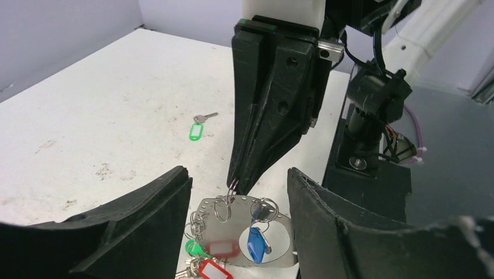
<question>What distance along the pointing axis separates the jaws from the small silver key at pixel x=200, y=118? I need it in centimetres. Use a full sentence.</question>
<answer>The forward distance from the fingertips along the tool axis to the small silver key at pixel x=200, y=118 is 29.2 centimetres.</answer>
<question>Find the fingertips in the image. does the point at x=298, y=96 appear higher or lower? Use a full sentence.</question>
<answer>In the image, the point at x=298, y=96 appears higher than the fingertips.</answer>
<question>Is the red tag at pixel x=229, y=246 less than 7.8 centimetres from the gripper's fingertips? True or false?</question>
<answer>false</answer>
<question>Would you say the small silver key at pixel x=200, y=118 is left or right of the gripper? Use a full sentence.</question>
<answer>Aligning the TCP with the small silver key at pixel x=200, y=118 requires a shift to the left.</answer>
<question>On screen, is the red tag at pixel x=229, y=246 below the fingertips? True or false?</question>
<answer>True.</answer>
